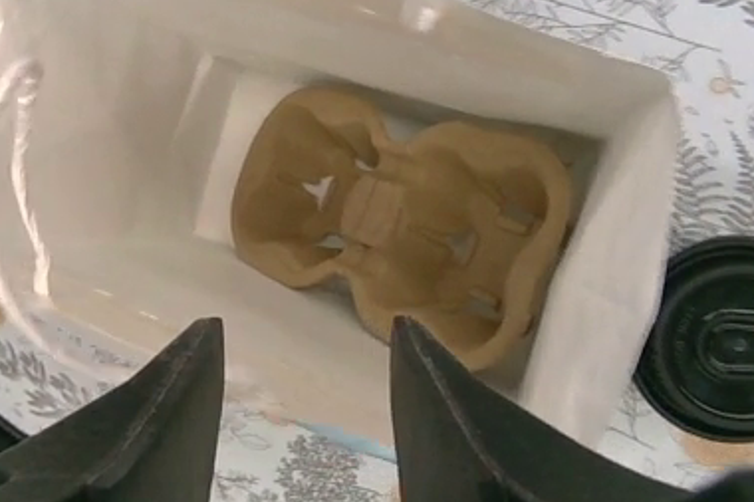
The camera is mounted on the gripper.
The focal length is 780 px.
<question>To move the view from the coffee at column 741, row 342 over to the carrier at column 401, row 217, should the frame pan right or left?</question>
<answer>Left.</answer>
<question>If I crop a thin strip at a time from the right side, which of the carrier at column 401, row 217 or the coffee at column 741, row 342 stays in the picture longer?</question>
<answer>The carrier.</answer>
